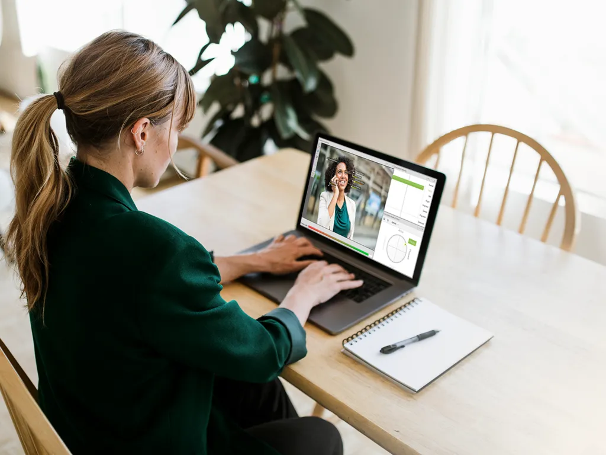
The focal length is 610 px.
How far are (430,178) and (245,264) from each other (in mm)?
445

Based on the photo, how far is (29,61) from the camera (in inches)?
178

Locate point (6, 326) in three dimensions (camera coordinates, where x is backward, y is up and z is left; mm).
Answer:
(-2346, -381, 1147)

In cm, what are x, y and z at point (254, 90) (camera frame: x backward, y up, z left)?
(-274, 62, 22)

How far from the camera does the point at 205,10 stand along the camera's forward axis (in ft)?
7.77

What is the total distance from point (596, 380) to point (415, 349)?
324mm

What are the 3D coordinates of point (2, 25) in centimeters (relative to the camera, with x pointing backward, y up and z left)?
(-461, 153, 228)

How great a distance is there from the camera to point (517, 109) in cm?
229

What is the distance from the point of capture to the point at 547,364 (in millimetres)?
1129

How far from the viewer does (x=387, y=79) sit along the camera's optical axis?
2711 millimetres

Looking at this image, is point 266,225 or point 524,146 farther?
point 524,146

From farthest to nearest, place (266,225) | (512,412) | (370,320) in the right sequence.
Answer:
(266,225), (370,320), (512,412)

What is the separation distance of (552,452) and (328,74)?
2.31m

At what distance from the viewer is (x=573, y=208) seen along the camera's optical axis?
156 centimetres

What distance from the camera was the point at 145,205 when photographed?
1.63 meters

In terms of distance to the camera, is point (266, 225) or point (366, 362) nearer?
point (366, 362)

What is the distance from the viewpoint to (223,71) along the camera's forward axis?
2699 millimetres

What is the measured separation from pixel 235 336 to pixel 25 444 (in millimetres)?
385

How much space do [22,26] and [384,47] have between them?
305 cm

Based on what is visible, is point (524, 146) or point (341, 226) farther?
point (524, 146)

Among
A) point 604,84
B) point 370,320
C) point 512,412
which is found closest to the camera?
point 512,412

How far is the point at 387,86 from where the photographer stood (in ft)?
8.93

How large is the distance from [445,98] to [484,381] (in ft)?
5.10
